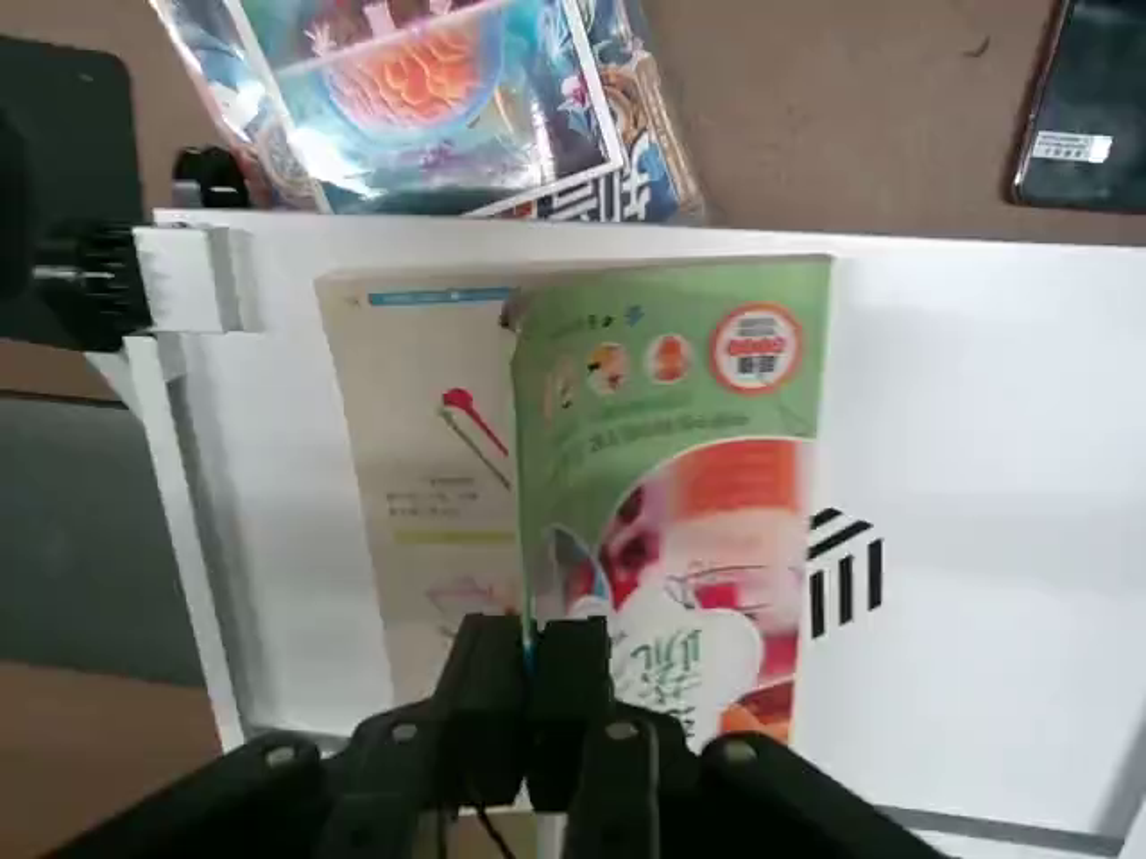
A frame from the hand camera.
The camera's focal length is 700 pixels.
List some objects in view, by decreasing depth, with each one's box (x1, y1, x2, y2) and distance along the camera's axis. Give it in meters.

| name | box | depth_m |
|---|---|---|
| black smartphone | [1012, 0, 1146, 211] | 0.298 |
| white tray | [129, 211, 1146, 852] | 0.241 |

